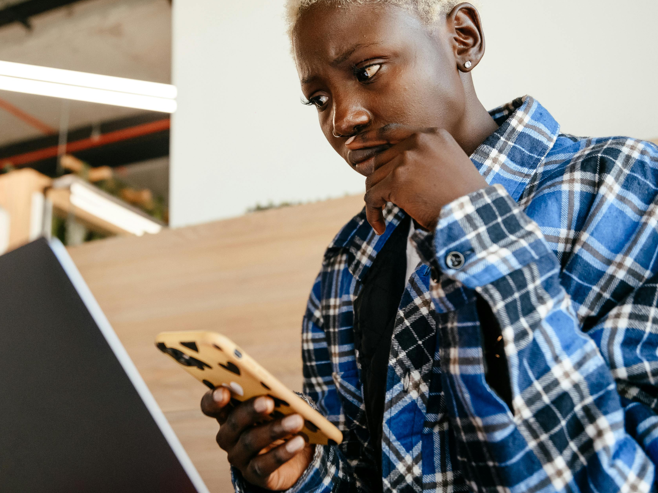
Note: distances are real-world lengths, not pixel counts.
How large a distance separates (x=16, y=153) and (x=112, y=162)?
0.91m

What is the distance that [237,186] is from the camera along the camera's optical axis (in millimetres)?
2629

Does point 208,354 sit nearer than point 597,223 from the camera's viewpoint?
Yes

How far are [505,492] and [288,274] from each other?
1140 millimetres

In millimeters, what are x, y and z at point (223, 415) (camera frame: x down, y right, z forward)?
(186, -117, 733)

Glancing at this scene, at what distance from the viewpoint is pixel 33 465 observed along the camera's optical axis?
580 mm

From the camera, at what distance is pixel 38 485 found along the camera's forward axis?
0.59 m

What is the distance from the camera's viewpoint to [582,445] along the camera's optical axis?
0.58m

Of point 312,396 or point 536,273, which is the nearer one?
point 536,273

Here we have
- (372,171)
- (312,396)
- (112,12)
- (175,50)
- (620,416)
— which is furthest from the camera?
(112,12)

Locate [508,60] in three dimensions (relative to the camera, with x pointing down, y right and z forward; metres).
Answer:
(-0.56, 0.54, 2.07)

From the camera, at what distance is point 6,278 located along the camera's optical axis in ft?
1.62

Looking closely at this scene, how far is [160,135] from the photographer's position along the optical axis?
608 cm

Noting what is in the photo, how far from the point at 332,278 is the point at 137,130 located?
5.32m

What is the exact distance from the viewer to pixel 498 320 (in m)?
0.60

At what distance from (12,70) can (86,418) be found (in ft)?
8.69

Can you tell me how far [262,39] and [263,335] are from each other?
1512 mm

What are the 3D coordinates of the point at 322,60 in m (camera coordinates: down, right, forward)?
(-0.24, -0.01, 0.88)

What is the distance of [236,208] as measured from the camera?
262 cm

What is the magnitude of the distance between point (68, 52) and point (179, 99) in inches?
88.8

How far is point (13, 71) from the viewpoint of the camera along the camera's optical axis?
9.03ft

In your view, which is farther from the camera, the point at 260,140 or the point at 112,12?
the point at 112,12

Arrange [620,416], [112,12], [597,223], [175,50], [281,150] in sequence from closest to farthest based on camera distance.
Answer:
[620,416], [597,223], [281,150], [175,50], [112,12]
